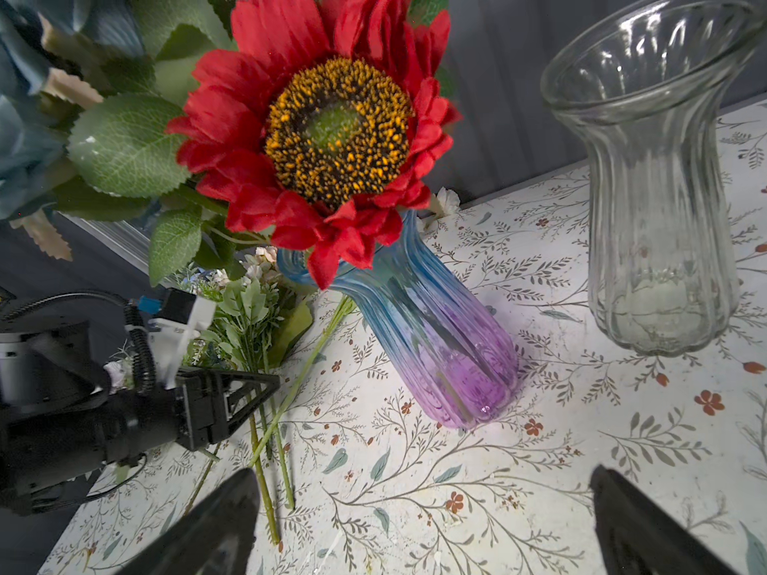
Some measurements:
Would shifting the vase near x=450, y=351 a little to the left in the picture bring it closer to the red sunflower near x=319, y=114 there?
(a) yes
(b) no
a
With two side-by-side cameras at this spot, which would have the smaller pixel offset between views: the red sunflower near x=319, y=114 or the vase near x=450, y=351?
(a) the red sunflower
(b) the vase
b
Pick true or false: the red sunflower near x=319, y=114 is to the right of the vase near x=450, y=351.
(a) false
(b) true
a
